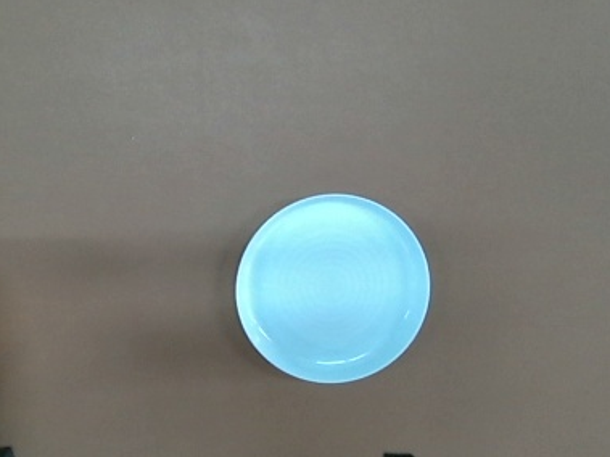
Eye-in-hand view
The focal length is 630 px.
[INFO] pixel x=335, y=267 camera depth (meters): 0.60
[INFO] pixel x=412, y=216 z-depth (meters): 0.61
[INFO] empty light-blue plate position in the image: x=332, y=287
